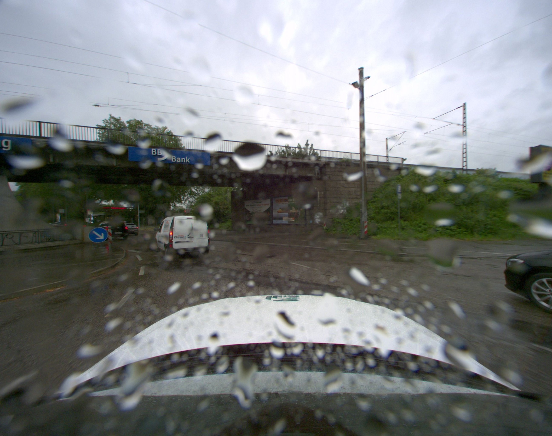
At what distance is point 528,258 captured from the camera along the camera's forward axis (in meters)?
3.57

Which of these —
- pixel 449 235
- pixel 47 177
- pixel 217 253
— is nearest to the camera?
pixel 217 253

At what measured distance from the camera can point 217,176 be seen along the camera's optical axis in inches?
704

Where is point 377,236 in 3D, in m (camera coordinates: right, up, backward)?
(6.54, -1.31, -13.84)

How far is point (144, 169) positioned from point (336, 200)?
1529 centimetres

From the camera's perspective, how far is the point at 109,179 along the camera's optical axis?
20.3m

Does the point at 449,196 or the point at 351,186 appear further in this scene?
the point at 351,186

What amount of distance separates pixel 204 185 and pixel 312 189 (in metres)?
12.4

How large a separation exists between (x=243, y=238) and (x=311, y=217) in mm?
6282

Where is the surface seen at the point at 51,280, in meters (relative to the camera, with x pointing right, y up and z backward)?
(-8.03, -2.21, -7.26)

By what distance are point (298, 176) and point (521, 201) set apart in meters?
15.9

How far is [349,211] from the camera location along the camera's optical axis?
18.8 meters

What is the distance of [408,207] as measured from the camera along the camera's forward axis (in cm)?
1559

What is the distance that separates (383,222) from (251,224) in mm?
12985

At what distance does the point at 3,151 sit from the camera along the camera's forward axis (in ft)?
37.3

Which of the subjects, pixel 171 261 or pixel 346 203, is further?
pixel 346 203

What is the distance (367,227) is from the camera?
14.0 meters

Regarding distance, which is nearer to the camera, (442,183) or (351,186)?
(442,183)

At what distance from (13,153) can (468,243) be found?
25180 mm

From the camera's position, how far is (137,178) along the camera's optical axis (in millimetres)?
17797

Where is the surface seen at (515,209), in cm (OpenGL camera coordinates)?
(1632, 50, -1427)

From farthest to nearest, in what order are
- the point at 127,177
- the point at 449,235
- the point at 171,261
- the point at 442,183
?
the point at 127,177 → the point at 442,183 → the point at 449,235 → the point at 171,261

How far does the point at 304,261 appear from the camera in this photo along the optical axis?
767 centimetres
